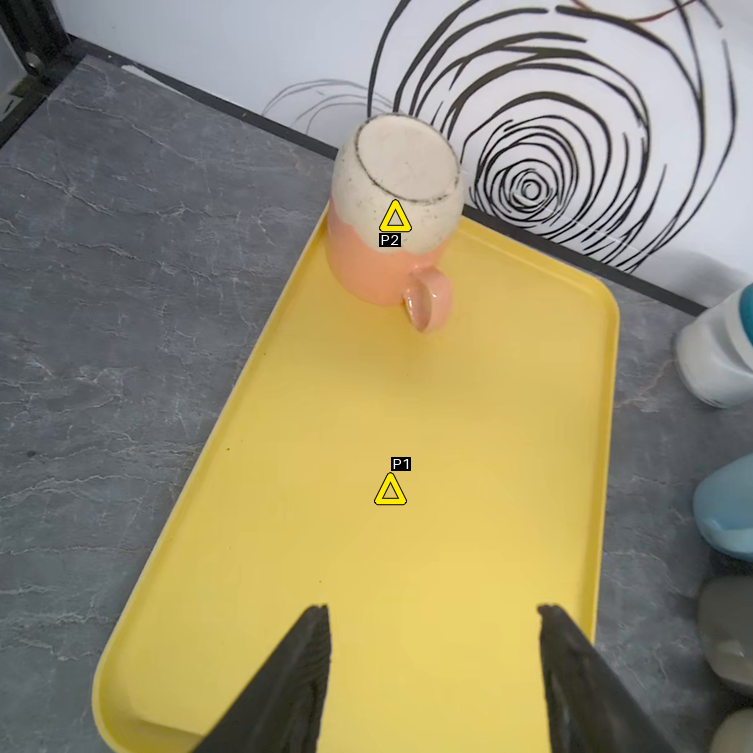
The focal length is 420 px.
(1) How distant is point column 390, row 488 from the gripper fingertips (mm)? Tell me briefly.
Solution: Approximately 192mm.
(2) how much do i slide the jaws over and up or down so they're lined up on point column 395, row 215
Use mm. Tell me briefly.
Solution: The move is 21mm left and 59mm up.
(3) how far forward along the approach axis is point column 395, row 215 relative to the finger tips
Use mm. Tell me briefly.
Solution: 210mm forward.
